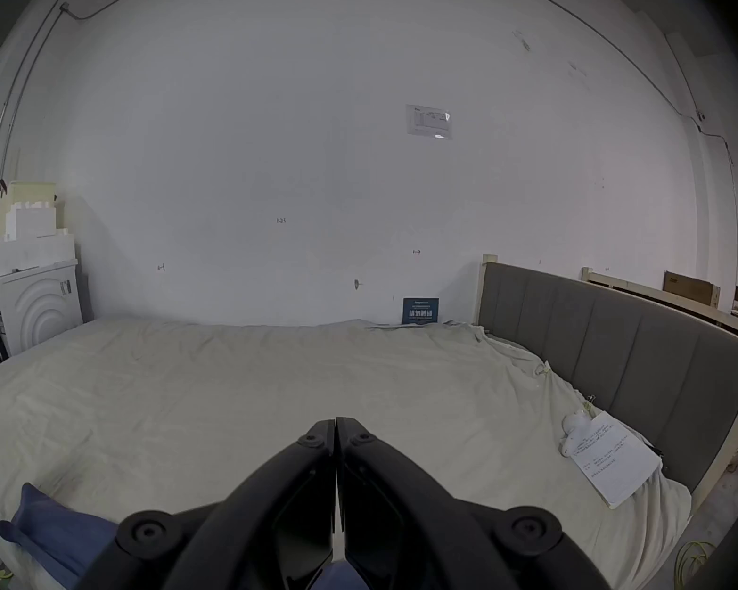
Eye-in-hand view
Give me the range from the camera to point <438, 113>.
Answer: Roughly 1.099 metres from the viewpoint.
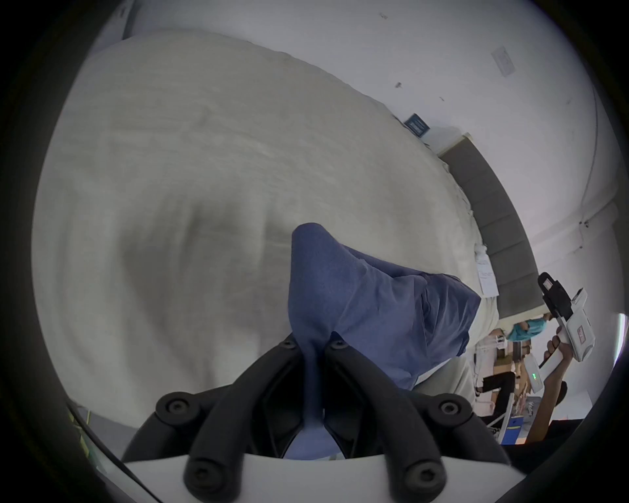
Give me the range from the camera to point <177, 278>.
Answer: Roughly 0.117 metres from the viewpoint.
